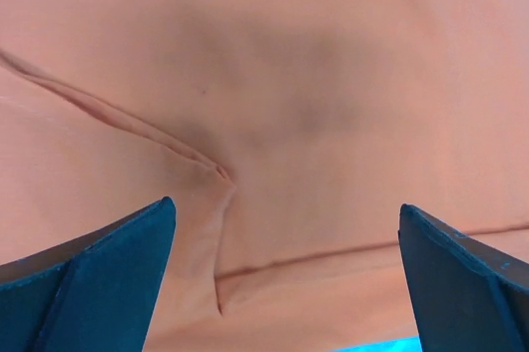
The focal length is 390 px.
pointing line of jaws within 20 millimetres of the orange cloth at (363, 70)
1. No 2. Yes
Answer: 1
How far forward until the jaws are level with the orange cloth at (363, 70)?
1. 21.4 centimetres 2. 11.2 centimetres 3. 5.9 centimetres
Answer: 2
